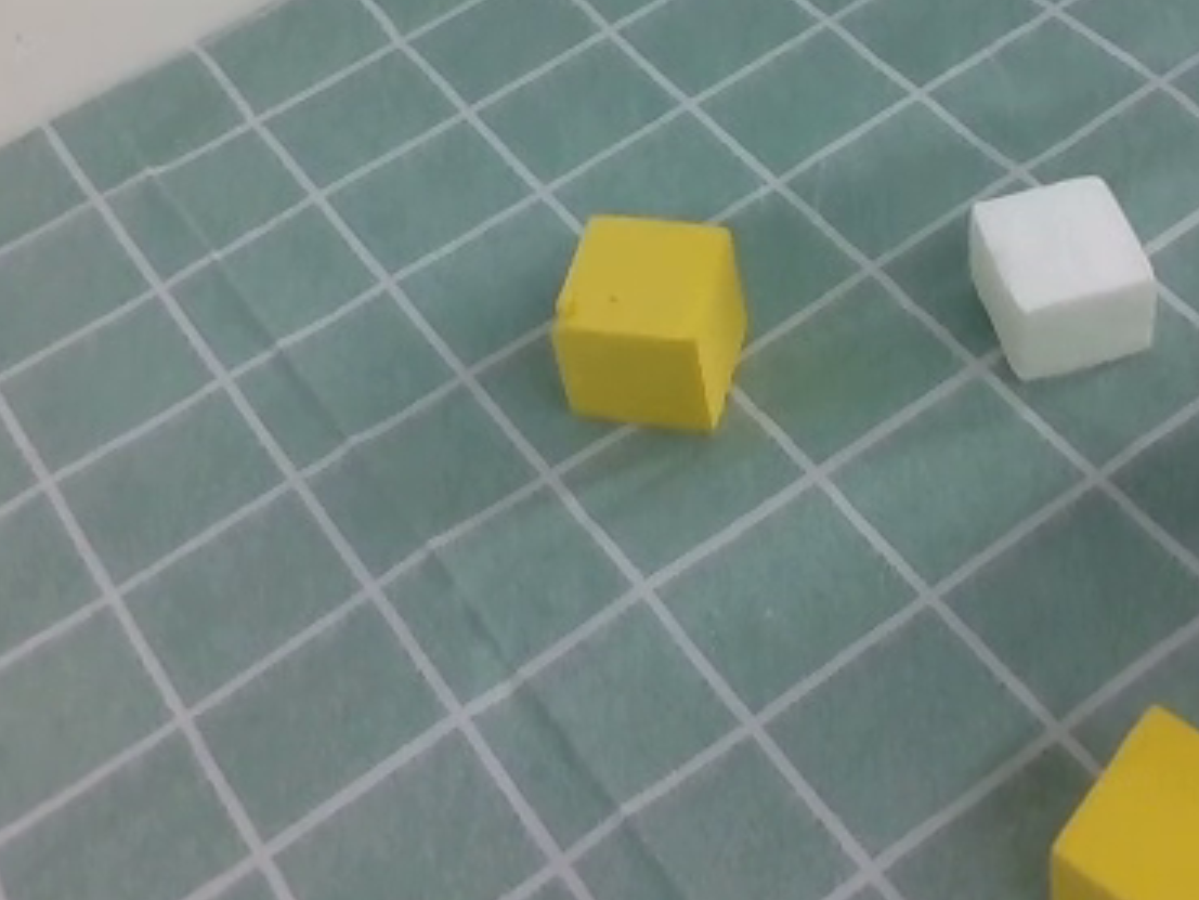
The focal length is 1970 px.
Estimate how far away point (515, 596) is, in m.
0.450
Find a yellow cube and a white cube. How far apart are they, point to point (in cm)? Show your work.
Yellow cube: pixel (648, 333), depth ≈ 45.2 cm
White cube: pixel (1067, 287), depth ≈ 45.2 cm
Offset in the image plane ≈ 9.6 cm
Depth offset = 45.2 − 45.2 = 0.0 cm
Straight-line distance = √(offset in the image plane² + depth offset²) = √(9.6² + 0.0²) = 9.6 cm
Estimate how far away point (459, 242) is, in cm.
53.3
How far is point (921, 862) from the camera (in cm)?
39.2
